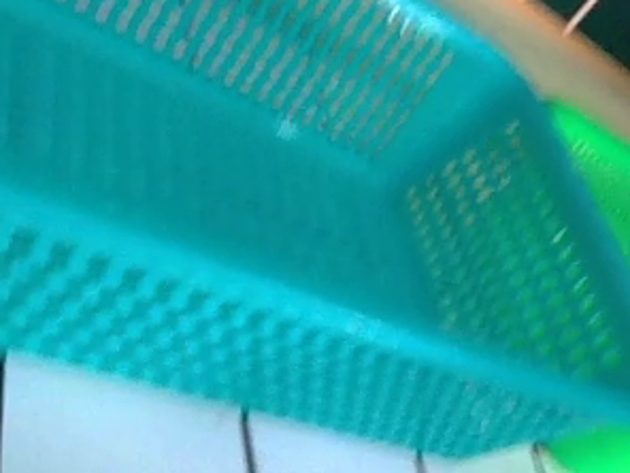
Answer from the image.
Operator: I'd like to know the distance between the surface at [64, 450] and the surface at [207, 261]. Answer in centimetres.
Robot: 10.6
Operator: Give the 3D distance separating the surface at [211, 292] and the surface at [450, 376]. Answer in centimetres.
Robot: 10.3
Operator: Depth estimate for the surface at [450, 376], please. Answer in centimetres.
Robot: 29.7
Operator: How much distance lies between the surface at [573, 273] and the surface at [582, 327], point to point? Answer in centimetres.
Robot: 3.0
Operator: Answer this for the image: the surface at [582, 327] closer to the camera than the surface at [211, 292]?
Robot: No
